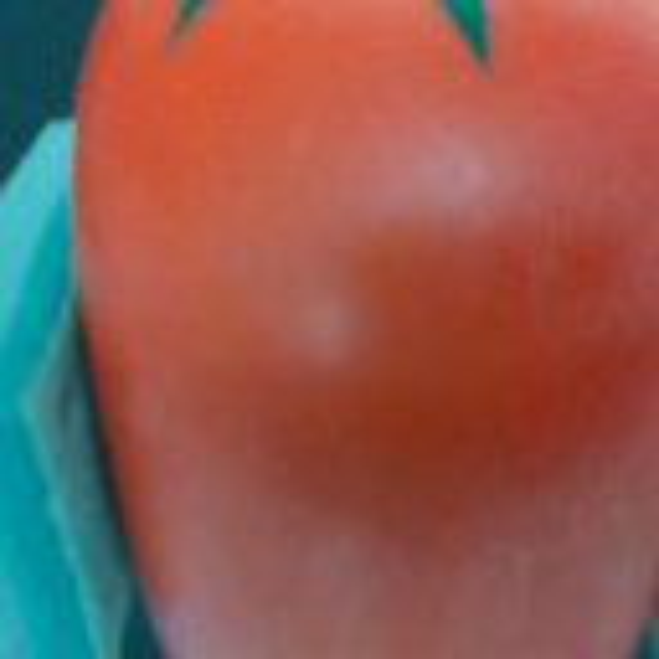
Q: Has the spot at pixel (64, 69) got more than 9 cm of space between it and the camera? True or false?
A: true
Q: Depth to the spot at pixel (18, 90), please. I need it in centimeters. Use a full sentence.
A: The range from the camera to the spot at pixel (18, 90) is 15.4 cm.
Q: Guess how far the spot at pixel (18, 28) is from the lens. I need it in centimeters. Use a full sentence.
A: From the viewpoint of this photo, the spot at pixel (18, 28) is 15.0 cm away.
